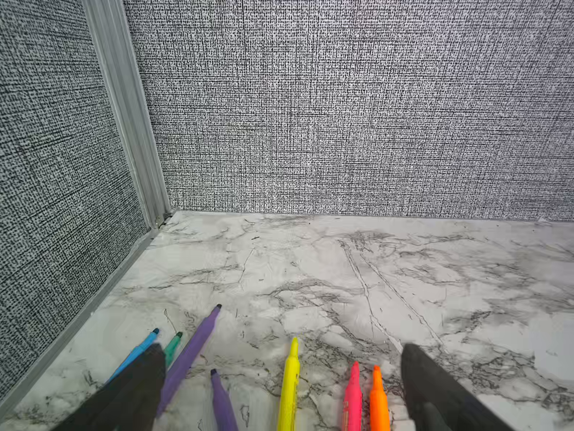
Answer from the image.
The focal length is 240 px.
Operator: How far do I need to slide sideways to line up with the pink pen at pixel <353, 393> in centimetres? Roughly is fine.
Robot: 7 cm to the right
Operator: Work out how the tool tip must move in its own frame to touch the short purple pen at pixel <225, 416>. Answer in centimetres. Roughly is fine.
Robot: 5 cm to the left, then 15 cm down, then 5 cm forward
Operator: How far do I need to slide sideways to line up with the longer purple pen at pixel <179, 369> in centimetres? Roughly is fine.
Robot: 10 cm to the left
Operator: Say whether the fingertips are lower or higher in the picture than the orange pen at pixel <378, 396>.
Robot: higher
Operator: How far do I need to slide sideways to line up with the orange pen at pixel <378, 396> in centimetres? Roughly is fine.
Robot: 9 cm to the right
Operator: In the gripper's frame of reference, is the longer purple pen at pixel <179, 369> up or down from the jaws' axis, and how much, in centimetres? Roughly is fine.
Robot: 14 cm down
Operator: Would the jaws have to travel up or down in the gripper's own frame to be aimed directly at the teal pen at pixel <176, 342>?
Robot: down
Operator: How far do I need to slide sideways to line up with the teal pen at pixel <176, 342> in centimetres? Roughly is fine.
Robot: 11 cm to the left
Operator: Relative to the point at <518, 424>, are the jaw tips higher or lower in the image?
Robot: higher
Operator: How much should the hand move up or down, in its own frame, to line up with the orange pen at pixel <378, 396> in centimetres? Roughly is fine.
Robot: 14 cm down
